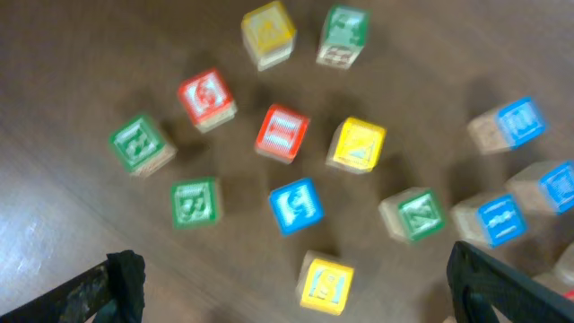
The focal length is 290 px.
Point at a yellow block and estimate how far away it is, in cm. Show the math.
Pixel: (329, 274)
Endpoints: (306, 281), (348, 292)
Apparent size = √((348 - 306)² + (292 - 281)²) = 43 px
Actual size ≈ 3.1 cm
Depth = focal length · actual size / apparent size = 290 · 3.1 / 43 = 20.9 cm
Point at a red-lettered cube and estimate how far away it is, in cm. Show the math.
Pixel: (206, 98)
Endpoints: (187, 111), (228, 88)
Apparent size = √((228 - 187)² + (111 - 88)²) = 47 px
Actual size ≈ 3.3 cm
Depth = focal length · actual size / apparent size = 290 · 3.3 / 47 = 20.4 cm
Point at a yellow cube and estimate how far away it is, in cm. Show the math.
Pixel: (267, 28)
Endpoints: (246, 46), (292, 24)
Apparent size = √((292 - 246)² + (46 - 24)²) = 51 px
Actual size ≈ 4.1 cm
Depth = focal length · actual size / apparent size = 290 · 4.1 / 51 = 23.3 cm
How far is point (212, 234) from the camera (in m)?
0.230
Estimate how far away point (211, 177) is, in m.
0.234
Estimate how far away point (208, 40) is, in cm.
24.5
